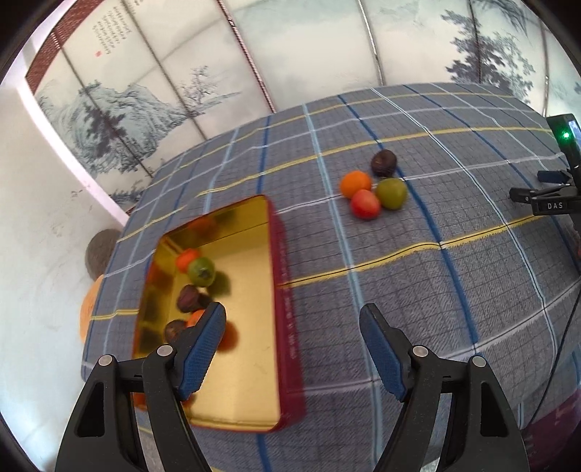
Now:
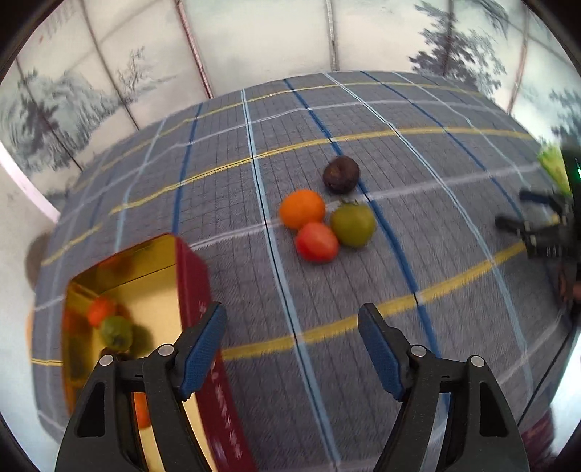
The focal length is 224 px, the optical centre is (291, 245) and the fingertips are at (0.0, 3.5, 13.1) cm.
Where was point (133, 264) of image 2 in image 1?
[218, 226]
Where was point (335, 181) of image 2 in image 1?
[379, 167]
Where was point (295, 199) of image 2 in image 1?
[350, 178]
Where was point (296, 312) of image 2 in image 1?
[350, 251]
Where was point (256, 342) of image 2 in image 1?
[319, 272]
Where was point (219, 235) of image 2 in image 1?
[294, 205]
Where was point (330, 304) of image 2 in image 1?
[375, 246]
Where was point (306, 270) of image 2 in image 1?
[358, 225]
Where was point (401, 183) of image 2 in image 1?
[431, 169]
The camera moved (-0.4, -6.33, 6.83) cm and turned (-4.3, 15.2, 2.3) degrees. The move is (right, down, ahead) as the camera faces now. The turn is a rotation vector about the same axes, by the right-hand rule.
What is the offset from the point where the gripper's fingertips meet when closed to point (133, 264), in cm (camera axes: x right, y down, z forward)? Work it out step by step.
Same point in image 1: (218, 226)
Lens distortion: too large to triangulate
Depth ≈ 17.6 cm
Right of the camera ≈ -15.2 cm
Down from the camera ≈ 1.8 cm
Offset = (right, down, depth) - fingertips = (-15.2, 1.8, 17.6) - (0.0, 3.5, 13.1) = (-15.2, -1.7, 4.5) cm
Between the fingers? no
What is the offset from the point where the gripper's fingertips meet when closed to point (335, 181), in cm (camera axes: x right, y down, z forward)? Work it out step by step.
Same point in image 1: (379, 167)
Lens distortion: too large to triangulate
Depth ≈ 20.5 cm
Right of the camera ≈ 4.3 cm
Down from the camera ≈ -6.1 cm
Offset = (right, down, depth) - fingertips = (4.3, -6.1, 20.5) - (0.0, 3.5, 13.1) = (4.3, -9.6, 7.4) cm
Between the fingers? no
